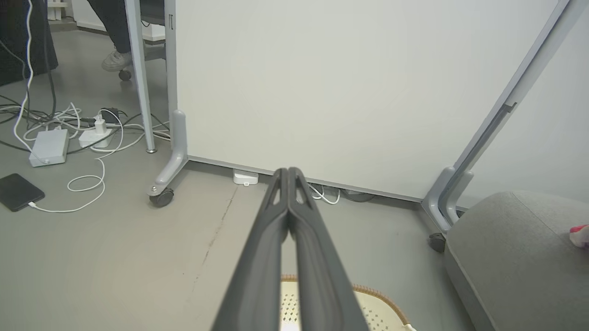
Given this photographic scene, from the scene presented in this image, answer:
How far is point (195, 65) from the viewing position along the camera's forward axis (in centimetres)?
64.6

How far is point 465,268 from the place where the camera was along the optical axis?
0.562m

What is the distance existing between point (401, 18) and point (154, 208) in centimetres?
87.8

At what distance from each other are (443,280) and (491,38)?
0.709 metres

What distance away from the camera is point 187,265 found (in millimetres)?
557

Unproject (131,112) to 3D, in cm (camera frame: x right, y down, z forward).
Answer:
(-87.6, -24.9, 118.2)

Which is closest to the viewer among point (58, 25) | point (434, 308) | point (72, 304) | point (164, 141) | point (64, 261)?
point (72, 304)

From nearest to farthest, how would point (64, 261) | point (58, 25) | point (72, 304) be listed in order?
1. point (72, 304)
2. point (64, 261)
3. point (58, 25)

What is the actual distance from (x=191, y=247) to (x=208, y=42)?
1.843 ft

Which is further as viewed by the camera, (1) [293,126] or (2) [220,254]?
(1) [293,126]

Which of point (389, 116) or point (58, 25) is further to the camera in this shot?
point (58, 25)

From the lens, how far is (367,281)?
62.3 centimetres

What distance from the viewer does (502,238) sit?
1.611ft

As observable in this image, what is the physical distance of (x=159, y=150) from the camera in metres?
0.926

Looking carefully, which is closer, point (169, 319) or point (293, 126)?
point (169, 319)

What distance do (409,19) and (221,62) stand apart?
51.8cm

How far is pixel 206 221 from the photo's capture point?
68.1cm

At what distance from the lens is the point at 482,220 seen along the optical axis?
558mm

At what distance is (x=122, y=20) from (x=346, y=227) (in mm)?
1473

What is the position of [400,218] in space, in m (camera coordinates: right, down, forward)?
(0.416, 0.233, 0.879)

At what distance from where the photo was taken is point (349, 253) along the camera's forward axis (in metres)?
0.692

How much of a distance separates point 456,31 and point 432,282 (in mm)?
714

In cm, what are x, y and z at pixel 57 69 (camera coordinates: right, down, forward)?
(-166.0, -62.9, 147.9)
